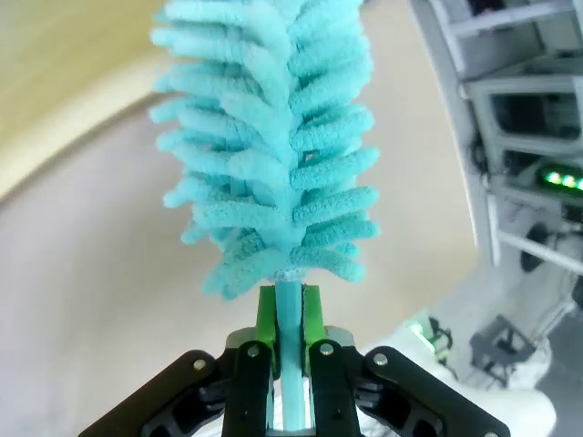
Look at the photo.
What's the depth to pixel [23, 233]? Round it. 27cm
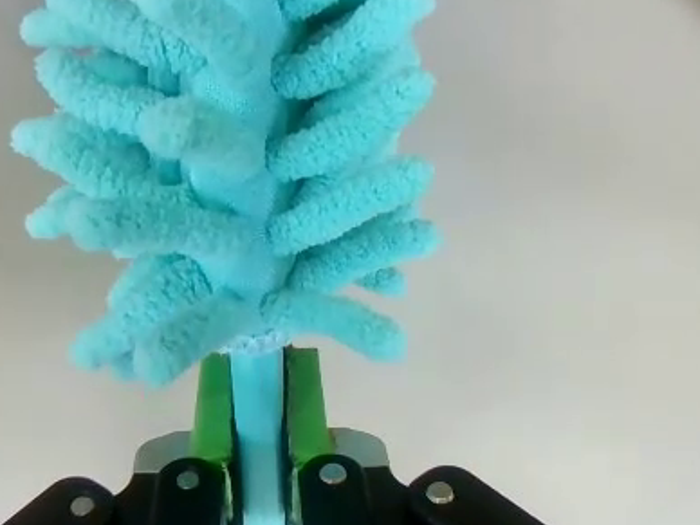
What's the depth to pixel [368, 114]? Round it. 11cm
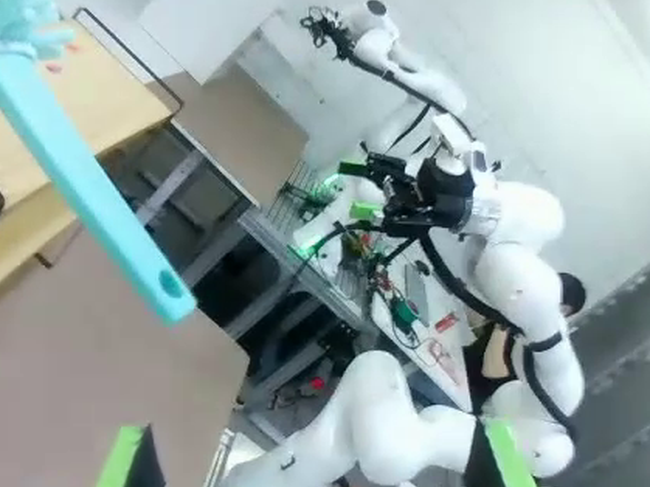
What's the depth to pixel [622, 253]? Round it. 486cm
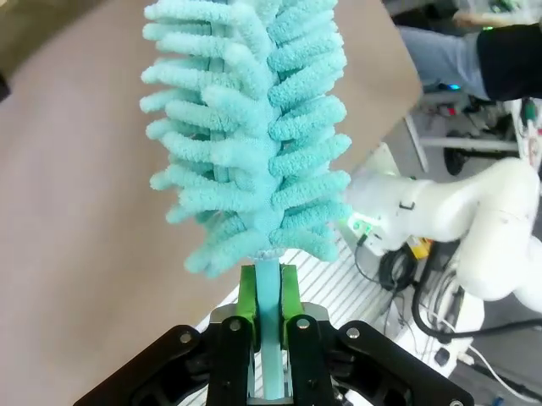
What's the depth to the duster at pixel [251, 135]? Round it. 10cm
